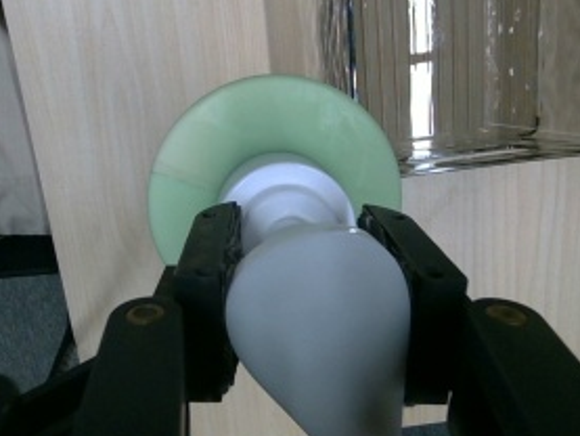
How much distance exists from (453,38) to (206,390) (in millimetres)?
300

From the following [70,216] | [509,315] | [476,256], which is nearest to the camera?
[509,315]

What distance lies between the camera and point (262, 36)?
0.30 metres

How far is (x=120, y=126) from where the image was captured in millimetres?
301

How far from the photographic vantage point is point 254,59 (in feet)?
0.99

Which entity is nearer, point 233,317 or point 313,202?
point 233,317

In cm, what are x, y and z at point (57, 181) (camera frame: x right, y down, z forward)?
(-16.2, -2.6, 30.6)

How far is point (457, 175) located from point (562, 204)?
8.6cm

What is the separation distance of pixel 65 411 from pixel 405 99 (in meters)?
0.30

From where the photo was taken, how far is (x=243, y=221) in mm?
116

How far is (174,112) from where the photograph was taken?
0.30 metres

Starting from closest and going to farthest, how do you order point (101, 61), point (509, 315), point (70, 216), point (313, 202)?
point (509, 315)
point (313, 202)
point (101, 61)
point (70, 216)

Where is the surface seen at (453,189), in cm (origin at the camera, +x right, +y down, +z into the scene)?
(11.8, -2.1, 33.9)

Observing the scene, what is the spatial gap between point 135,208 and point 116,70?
9.4cm

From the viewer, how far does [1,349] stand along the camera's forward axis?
99.7 centimetres

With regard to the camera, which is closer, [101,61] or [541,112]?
[101,61]

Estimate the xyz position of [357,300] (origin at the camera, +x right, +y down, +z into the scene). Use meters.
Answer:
(0.011, 0.014, 0.077)

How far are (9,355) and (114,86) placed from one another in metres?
0.97

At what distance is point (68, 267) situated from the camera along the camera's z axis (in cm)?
32.2

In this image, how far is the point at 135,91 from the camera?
297 mm

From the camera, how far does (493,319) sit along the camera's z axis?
74 millimetres

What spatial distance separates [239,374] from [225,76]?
8.80 inches

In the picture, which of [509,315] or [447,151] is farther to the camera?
[447,151]
